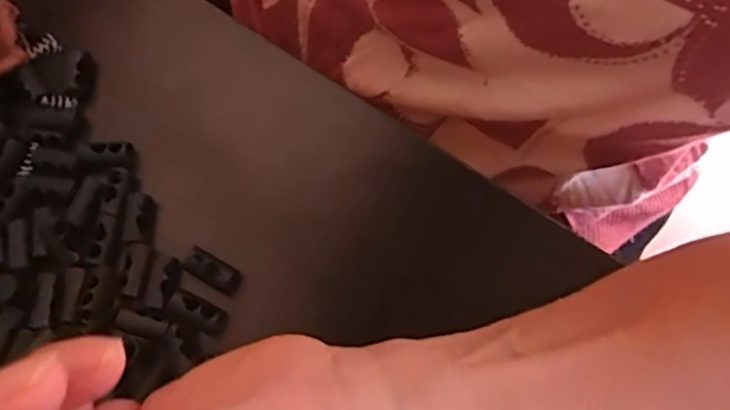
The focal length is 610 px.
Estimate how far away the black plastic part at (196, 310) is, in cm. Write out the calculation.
Endpoints: (169, 299), (225, 327)
Real span ~ 2.1 cm
Apparent span = sqrt((225 - 169)**2 + (327 - 299)**2) = 63 px
Distance = focal length * real span / apparent span = 610 * 2.1 / 63 = 20.3 cm
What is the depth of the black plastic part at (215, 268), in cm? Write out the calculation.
Endpoints: (186, 256), (240, 287)
Real span ~ 2.1 cm
Apparent span = sqrt((240 - 186)**2 + (287 - 256)**2) = 62 px
Distance = focal length * real span / apparent span = 610 * 2.1 / 62 = 20.7 cm
